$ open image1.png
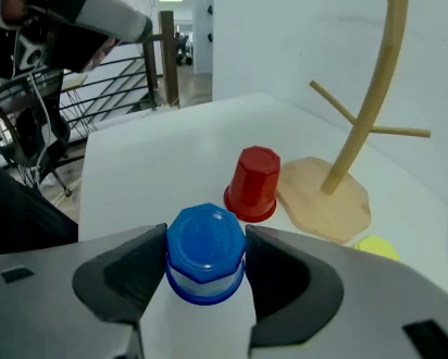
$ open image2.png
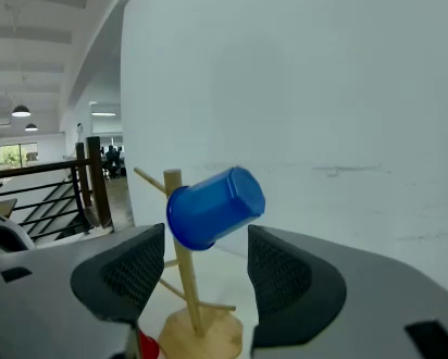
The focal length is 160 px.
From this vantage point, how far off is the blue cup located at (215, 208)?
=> roughly 5.5in
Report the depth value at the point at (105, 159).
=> roughly 184.5in
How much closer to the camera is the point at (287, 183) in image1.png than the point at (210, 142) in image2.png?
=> 9.2in
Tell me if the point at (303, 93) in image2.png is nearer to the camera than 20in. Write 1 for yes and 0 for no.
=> 1
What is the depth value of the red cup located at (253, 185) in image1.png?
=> roughly 7.2in
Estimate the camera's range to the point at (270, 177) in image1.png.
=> roughly 7.0in
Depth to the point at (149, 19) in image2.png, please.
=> roughly 19.9in
